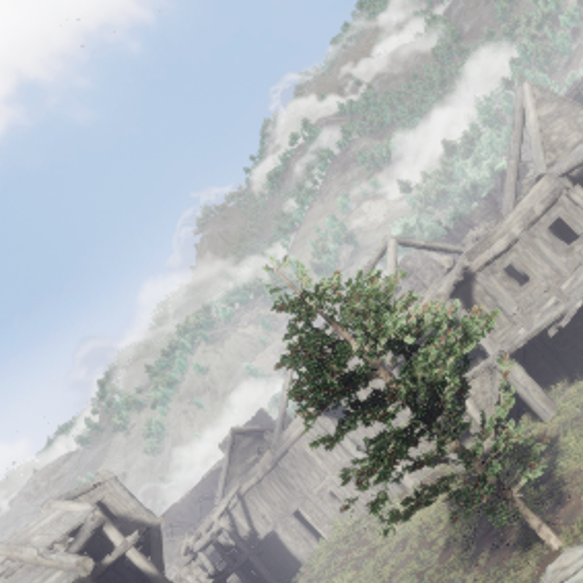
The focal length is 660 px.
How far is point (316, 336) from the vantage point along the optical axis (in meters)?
13.2

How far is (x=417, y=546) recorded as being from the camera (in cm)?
2136

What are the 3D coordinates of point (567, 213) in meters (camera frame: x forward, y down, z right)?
(19.47, -2.46, 8.69)

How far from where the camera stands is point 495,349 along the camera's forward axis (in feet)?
67.0

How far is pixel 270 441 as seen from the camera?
3635 cm

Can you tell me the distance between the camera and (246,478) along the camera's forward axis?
37.5 m

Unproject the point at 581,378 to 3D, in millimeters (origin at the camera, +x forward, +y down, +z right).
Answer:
(20418, 2906, 9732)

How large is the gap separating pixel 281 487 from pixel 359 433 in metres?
6.62

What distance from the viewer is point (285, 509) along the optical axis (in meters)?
36.1

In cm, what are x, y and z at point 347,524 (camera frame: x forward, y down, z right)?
(3275, 1176, 298)

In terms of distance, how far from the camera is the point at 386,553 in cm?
2426

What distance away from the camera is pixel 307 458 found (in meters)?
33.1

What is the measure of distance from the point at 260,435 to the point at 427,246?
70.1 ft

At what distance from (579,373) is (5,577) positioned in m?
19.6

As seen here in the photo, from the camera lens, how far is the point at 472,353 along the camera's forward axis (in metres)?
23.7

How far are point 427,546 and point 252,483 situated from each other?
18.2 m
